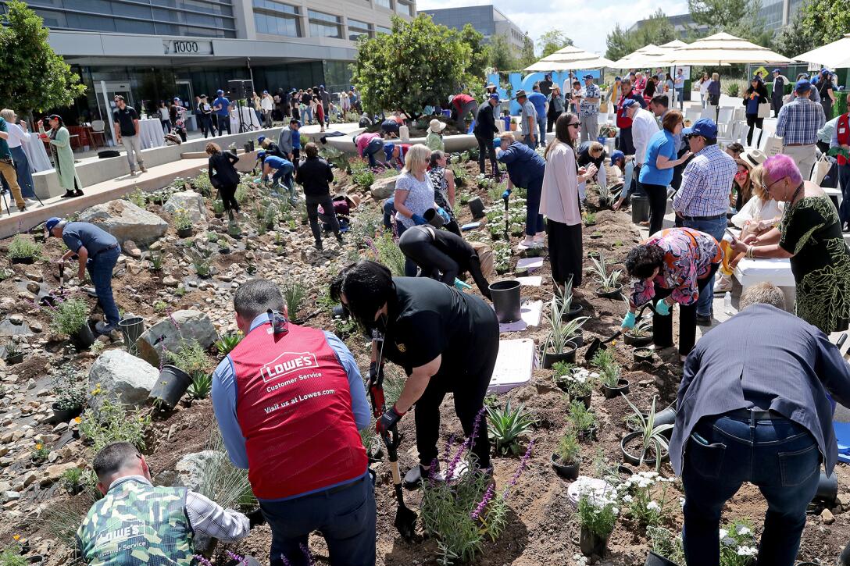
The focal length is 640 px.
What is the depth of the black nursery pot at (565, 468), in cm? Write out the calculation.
Edges: (551, 462), (579, 469)
Physical span ≈ 18.6 cm
Span in the image = √((579 − 551)² + (469 − 462)²) = 29 px
Depth = focal length × physical span / span in the image = 640 × 18.6 / 29 = 410.5 cm
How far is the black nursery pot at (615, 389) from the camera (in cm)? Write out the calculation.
Edges: (602, 392), (628, 383)
Physical span ≈ 20.9 cm
Span in the image = √((628 − 602)² + (392 − 383)²) = 28 px
Depth = focal length × physical span / span in the image = 640 × 20.9 / 28 = 477.7 cm
